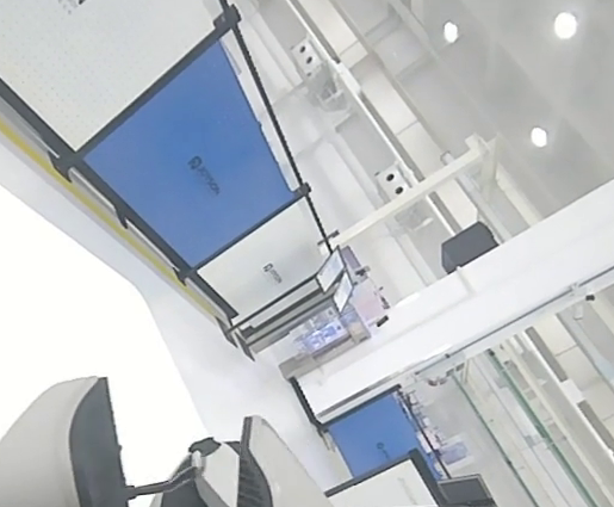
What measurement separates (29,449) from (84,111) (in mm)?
2180

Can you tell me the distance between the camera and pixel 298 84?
530.4 centimetres

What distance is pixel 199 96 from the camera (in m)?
2.23

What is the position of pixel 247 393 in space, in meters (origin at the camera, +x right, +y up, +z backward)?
(-0.344, -0.824, -3.018)

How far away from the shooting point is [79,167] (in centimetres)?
214.2

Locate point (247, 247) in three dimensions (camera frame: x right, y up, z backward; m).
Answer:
(-0.341, 0.004, -2.966)

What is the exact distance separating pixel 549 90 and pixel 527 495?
121.02 inches

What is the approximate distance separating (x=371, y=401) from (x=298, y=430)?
2.180ft

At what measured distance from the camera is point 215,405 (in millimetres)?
2432

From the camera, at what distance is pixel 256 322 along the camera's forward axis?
357.1 cm

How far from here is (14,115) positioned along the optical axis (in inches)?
76.05

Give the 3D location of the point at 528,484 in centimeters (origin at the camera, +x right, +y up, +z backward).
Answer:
(180.1, -197.3, -462.0)

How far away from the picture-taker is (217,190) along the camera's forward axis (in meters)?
2.56

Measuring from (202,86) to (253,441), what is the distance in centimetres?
223.0

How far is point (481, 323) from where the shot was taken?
3654mm

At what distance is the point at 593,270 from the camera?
3501 mm

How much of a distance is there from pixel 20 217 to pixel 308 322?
3570 millimetres
